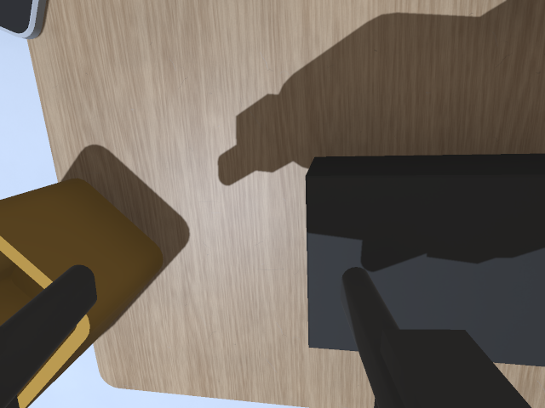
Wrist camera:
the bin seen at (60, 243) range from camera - 17.8 centimetres
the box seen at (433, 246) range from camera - 14.5 centimetres
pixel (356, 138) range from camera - 18.9 centimetres
